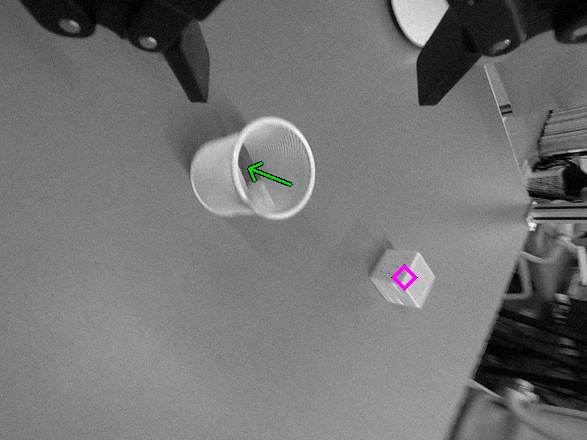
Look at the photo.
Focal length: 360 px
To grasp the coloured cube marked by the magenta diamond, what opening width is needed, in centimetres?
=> 8.6 cm
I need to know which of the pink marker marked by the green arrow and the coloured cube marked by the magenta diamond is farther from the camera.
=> The coloured cube
